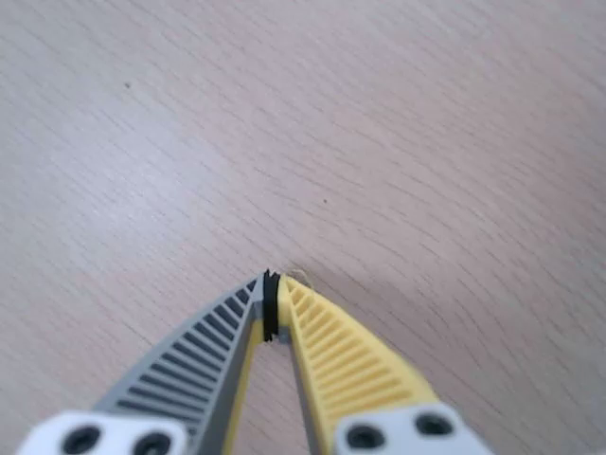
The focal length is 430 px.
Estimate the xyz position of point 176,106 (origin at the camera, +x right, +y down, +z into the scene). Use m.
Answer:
(-0.034, -0.034, 0.127)

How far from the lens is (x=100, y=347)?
0.14 meters

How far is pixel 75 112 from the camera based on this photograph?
130mm

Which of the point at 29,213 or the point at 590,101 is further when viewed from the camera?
the point at 29,213

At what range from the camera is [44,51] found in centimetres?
12.9

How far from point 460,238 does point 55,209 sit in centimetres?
12.2

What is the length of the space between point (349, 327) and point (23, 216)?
10.8cm

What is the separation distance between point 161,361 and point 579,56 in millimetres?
128

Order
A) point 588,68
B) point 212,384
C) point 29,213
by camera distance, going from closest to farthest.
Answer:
point 212,384 → point 588,68 → point 29,213

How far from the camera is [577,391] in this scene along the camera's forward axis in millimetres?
123

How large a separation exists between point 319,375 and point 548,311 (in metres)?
0.07

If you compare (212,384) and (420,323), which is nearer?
(212,384)

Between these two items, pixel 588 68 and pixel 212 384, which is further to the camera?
pixel 588 68

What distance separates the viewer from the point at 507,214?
0.12m

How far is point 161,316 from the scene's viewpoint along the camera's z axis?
13.5cm

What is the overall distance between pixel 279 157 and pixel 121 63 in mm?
54

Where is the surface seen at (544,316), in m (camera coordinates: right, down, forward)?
(0.071, 0.027, 0.122)

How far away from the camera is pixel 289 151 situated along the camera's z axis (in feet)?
0.41

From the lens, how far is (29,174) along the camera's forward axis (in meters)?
0.13

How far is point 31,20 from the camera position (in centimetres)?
12.9

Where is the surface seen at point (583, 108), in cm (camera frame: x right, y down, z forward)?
(7.7, -3.0, 11.4)

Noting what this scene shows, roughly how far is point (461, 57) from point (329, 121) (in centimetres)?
3.9

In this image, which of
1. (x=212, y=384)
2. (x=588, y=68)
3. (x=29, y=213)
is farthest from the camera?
(x=29, y=213)
